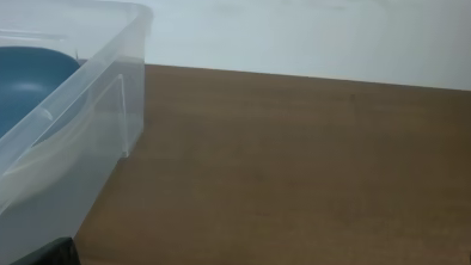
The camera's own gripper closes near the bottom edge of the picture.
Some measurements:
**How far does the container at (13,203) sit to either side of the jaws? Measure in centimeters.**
Around 13.7 cm to the left.

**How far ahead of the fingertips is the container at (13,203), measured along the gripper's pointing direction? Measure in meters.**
0.096 m or so.

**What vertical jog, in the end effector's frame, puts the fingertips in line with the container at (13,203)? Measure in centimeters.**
Go 5.7 cm down.

